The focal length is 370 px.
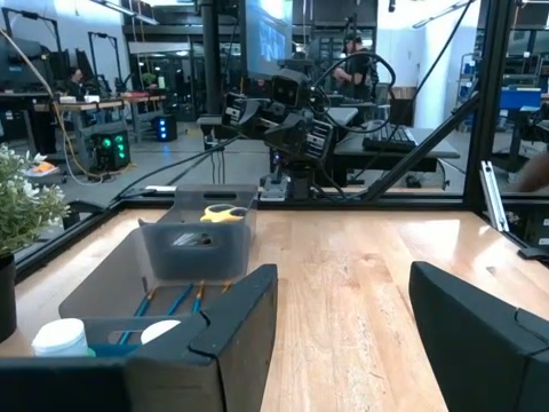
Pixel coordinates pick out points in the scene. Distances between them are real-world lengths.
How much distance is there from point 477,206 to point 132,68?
496.8 centimetres

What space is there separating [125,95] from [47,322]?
4.78 meters

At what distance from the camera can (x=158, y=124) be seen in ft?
16.16

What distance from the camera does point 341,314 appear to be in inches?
16.27

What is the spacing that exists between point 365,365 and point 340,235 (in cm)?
31.8

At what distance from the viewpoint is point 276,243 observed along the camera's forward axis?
0.61 metres

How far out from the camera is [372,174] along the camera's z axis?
41.85 inches

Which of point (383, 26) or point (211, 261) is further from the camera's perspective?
point (383, 26)

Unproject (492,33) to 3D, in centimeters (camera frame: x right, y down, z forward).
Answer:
(39.2, -31.0, 63.2)

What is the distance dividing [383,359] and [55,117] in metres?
4.80

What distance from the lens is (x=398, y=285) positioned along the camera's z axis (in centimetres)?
46.9

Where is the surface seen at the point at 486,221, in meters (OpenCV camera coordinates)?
(0.410, 0.030, 0.679)

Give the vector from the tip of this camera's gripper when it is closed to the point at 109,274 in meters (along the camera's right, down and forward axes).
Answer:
(-0.176, 0.045, 0.256)

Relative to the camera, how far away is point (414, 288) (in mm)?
99

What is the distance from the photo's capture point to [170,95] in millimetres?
4905

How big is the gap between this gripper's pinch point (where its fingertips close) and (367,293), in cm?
37.0

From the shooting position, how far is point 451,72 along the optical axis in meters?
4.35

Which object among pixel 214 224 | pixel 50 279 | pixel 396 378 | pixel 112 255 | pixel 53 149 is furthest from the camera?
pixel 53 149

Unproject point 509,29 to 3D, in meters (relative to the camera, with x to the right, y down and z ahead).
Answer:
(0.419, -0.316, 0.624)

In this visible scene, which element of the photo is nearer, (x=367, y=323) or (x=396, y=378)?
(x=396, y=378)

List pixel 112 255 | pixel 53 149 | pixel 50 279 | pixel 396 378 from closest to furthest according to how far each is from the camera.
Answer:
pixel 396 378 < pixel 112 255 < pixel 50 279 < pixel 53 149

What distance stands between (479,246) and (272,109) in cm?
40.0

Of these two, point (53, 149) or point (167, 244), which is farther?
point (53, 149)

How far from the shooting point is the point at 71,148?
4.33 m

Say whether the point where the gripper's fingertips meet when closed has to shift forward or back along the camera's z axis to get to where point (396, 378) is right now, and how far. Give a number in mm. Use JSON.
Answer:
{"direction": "forward", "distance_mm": 209}

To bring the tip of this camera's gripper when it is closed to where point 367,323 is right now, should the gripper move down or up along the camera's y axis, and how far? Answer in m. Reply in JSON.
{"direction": "down", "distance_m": 0.108}

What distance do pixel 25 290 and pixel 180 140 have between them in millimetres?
4853
